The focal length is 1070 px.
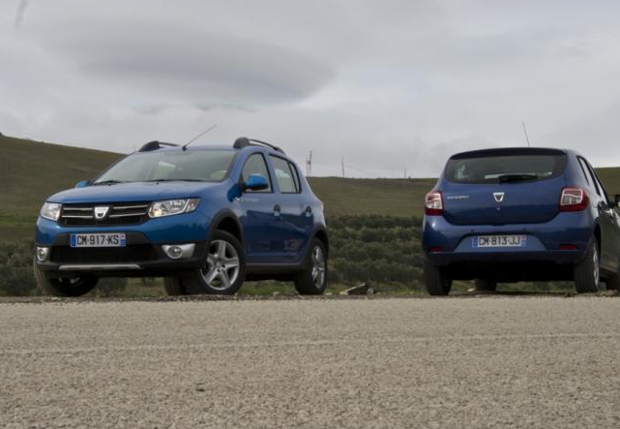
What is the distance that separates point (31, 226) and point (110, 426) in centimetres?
5051

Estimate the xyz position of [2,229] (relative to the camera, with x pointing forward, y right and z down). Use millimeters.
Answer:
(49697, -14346, 723)

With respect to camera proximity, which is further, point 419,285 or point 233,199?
point 419,285

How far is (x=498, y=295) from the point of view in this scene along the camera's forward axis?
12.4 m

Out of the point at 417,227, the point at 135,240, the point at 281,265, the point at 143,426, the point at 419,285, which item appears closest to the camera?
the point at 143,426

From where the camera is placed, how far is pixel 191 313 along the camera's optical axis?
855 cm

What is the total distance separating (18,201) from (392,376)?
64647mm

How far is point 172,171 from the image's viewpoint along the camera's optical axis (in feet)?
39.4

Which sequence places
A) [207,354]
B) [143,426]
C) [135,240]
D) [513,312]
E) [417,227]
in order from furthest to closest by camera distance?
[417,227] → [135,240] → [513,312] → [207,354] → [143,426]

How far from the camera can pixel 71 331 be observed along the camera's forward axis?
23.6 ft

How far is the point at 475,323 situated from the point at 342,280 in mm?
18454

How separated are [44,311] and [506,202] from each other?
17.6 ft

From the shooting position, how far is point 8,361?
18.3 ft

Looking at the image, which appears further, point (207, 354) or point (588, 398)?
point (207, 354)

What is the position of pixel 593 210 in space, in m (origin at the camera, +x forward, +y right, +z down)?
(12.10, 3.18, -0.04)

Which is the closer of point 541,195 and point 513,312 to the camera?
point 513,312

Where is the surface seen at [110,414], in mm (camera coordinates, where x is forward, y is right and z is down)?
(4119, -768, 772)

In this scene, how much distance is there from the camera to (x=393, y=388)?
4754 mm

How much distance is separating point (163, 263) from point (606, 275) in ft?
19.9

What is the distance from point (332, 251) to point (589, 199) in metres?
25.3

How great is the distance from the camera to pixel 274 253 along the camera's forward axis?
40.8ft

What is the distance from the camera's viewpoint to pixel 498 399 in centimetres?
453

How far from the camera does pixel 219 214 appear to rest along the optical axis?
435 inches
